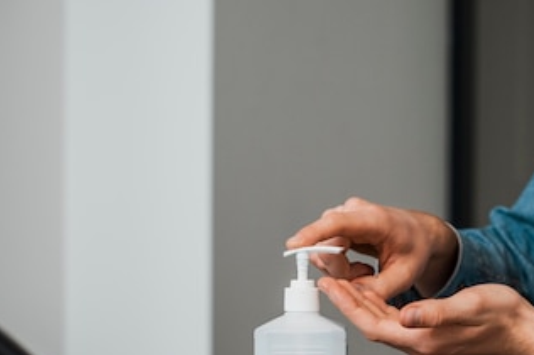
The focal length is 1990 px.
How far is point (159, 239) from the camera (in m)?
2.81
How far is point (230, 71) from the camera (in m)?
2.77
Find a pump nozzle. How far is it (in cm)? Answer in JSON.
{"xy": [303, 283], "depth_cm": 166.4}
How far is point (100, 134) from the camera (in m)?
2.86
